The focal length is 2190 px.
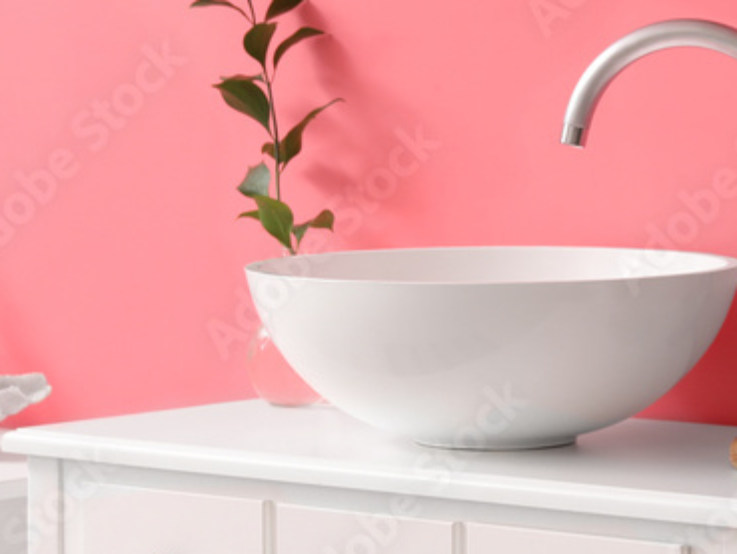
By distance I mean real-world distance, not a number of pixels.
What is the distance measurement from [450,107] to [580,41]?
0.17 m

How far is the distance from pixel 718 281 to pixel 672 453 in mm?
160

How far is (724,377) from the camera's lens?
2.12 meters

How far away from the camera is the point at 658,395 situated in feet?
6.27

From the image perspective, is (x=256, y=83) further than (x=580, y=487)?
Yes

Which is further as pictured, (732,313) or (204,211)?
(204,211)

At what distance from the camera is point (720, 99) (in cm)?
211

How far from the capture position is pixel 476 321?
182cm

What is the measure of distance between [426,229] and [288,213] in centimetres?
15

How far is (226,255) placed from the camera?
249cm

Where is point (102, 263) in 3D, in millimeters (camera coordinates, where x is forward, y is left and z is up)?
(2601, 311, 17)

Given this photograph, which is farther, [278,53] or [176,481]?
[278,53]

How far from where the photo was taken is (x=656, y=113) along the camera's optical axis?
2152 millimetres

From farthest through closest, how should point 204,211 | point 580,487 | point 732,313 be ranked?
point 204,211, point 732,313, point 580,487

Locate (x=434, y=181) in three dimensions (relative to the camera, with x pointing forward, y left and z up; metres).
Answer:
(2.32, -0.07, 0.10)

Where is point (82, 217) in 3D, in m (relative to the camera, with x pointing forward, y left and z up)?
(2.61, 0.34, 0.07)

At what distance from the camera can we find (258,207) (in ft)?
7.67

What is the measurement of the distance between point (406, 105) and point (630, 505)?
0.73 m

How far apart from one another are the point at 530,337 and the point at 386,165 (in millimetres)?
571

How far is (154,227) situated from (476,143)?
46 cm

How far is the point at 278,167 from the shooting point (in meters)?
2.37

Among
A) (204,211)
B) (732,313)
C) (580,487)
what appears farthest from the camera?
(204,211)

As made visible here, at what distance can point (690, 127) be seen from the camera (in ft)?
6.98
